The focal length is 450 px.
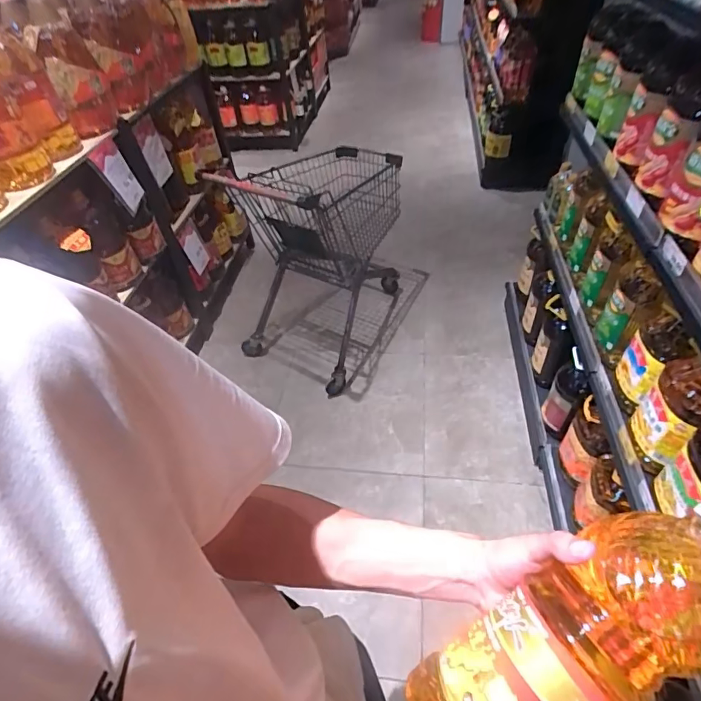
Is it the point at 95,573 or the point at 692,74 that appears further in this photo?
the point at 692,74

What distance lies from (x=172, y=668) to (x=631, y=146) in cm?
123.8

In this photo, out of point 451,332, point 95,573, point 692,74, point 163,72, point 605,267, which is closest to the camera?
point 95,573

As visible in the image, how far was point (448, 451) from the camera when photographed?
161.3 cm

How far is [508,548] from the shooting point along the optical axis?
37.5 centimetres

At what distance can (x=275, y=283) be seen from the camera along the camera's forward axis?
1.771 metres

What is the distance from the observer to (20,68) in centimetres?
106.7

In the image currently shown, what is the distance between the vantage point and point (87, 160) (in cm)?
125.9

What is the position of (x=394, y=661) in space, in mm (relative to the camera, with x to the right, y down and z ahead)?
(125, 886, 1271)

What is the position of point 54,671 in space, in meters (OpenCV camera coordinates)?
(-0.098, 0.106, 0.147)

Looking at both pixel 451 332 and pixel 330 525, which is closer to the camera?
pixel 330 525

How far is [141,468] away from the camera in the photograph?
21.3 centimetres

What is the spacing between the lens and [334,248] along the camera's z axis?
65.76 inches

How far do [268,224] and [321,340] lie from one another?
1.928 ft

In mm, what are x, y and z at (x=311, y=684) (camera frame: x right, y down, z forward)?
(-29, 251, 334)

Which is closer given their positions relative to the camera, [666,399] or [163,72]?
[666,399]

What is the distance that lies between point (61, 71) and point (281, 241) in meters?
0.802

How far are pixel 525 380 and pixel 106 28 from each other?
70.35 inches

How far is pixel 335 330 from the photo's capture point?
1.982 m

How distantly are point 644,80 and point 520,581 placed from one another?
1099mm

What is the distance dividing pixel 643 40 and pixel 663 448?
909 mm

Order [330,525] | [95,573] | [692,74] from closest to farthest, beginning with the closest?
1. [95,573]
2. [330,525]
3. [692,74]

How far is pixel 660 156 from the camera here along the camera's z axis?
2.951 feet
